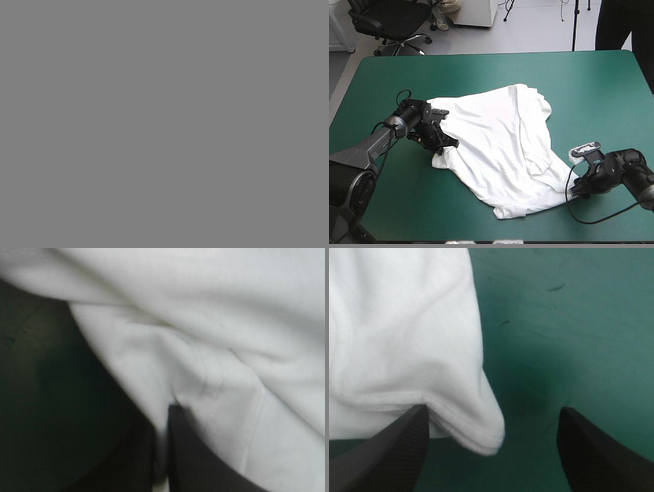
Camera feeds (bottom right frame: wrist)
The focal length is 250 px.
Q: Quick one: is the T-shirt at x=405, y=339 leftward of the tool tip?
A: Yes.
Q: With 1 inch more along my pointing direction, would I still be short of the T-shirt at x=405, y=339?
A: No.
